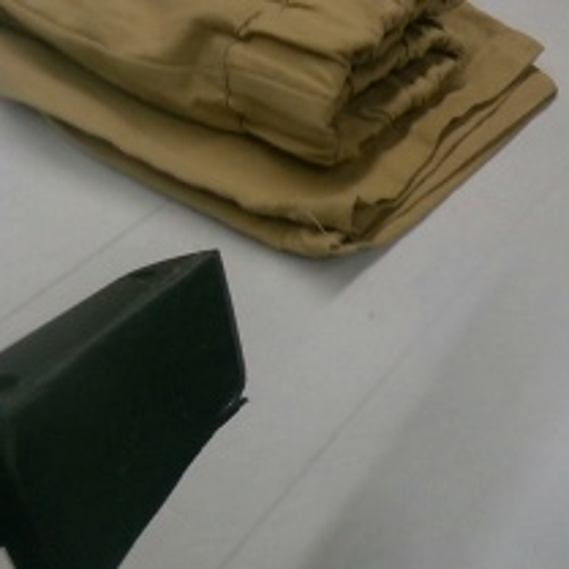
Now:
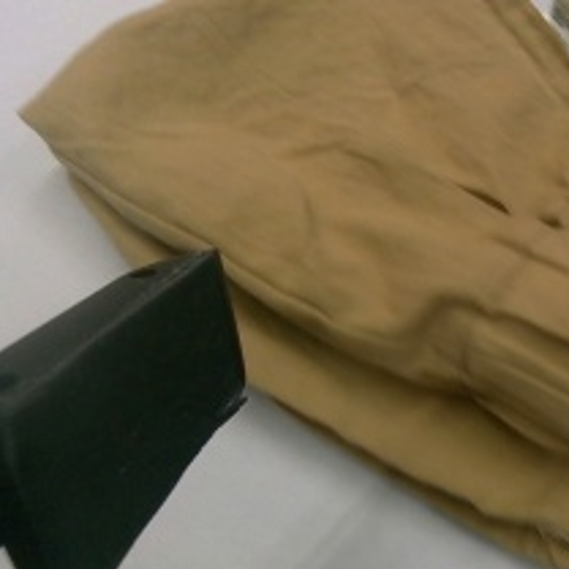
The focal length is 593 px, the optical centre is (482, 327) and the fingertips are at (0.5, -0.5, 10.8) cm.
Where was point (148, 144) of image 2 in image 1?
out of view
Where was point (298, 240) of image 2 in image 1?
out of view
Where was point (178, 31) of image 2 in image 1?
out of view
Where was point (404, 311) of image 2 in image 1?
[170, 36]
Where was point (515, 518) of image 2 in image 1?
[269, 207]
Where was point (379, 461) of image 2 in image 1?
[153, 169]
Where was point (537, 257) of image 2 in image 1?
[291, 4]
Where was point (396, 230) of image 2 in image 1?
out of view
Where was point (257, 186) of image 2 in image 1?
out of view
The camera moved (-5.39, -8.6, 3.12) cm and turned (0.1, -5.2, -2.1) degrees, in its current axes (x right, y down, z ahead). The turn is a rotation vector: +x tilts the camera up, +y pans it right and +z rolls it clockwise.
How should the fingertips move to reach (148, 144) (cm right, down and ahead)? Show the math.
Match in image 1: out of view, so can't triangulate
Estimated depth: about 17.6 cm
Right of the camera = (x - centre x) * depth / focal length = (148 - 482) * 17.6 / 593 = -9.9 cm
Down from the camera = (y - centre y) * depth / focal length = (144 - 327) * 17.6 / 593 = -5.4 cm
Offset = (right, down, depth) - fingertips = (-9.9, -5.4, 17.6) - (0.5, -0.5, 10.8) = (-10.4, -4.9, 6.8) cm
Between the fingers? no
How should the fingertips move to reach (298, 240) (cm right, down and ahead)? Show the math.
Match in image 1: out of view, so can't triangulate
Estimated depth: about 16.5 cm
Right of the camera = (x - centre x) * depth / focal length = (298 - 482) * 16.5 / 593 = -5.1 cm
Down from the camera = (y - centre y) * depth / focal length = (240 - 327) * 16.5 / 593 = -2.4 cm
Offset = (right, down, depth) - fingertips = (-5.1, -2.4, 16.5) - (0.5, -0.5, 10.8) = (-5.6, -1.9, 5.7) cm
Between the fingers? no
